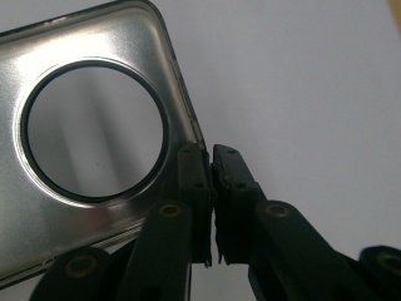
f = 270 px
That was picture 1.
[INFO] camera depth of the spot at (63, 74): 13.0 centimetres.
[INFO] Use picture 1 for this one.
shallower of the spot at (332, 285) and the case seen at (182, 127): The spot at (332, 285).
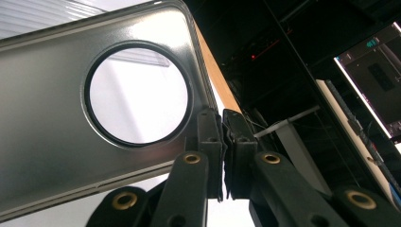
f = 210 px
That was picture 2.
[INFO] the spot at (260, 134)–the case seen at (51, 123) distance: 169.5 centimetres.
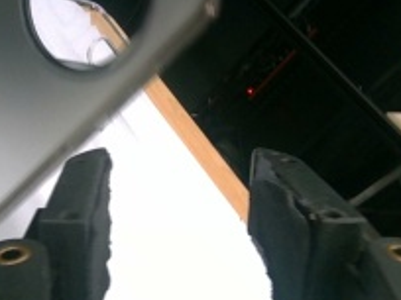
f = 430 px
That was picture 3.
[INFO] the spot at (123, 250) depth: 30.4 centimetres.
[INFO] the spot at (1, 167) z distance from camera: 16.2 centimetres.
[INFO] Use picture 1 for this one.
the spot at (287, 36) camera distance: 19.3 centimetres.
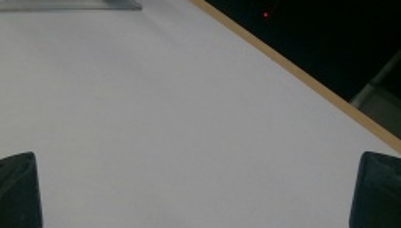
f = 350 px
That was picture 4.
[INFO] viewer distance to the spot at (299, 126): 34.6 centimetres.
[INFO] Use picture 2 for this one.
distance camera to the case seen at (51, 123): 11.4 centimetres.
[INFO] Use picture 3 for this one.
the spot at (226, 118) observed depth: 208.2 centimetres.
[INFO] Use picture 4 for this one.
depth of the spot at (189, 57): 36.4 centimetres.
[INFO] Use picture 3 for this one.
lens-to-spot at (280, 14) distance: 116.0 centimetres.
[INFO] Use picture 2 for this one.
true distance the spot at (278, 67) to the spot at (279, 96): 27.7 centimetres.
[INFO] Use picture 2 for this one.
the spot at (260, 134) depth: 169.7 centimetres.
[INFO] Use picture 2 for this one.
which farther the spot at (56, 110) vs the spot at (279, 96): The spot at (279, 96).
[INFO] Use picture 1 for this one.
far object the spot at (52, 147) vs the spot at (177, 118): The spot at (177, 118).
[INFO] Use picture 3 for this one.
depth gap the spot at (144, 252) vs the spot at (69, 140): 17.1 centimetres.
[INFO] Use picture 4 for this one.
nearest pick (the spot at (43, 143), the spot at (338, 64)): The spot at (43, 143).
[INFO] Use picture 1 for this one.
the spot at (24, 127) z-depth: 12.0 centimetres.
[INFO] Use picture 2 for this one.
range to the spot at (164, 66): 35.5 centimetres.
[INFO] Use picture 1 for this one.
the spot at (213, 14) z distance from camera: 17.1 centimetres.
